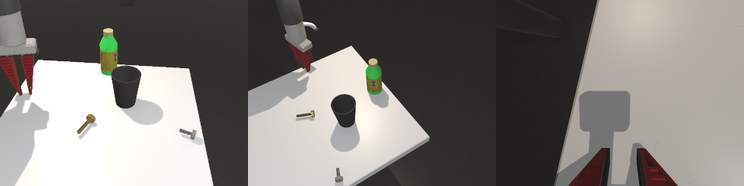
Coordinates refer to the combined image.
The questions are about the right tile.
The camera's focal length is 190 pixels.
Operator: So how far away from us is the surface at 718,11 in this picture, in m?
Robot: 0.143 meters
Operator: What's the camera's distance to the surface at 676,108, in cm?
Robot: 16.0 centimeters
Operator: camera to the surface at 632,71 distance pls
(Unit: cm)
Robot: 15.5 centimeters
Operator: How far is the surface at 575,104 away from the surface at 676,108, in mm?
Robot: 84 millimeters
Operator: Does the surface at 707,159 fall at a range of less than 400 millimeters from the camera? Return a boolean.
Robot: true
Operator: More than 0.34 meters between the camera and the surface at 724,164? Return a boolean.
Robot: false
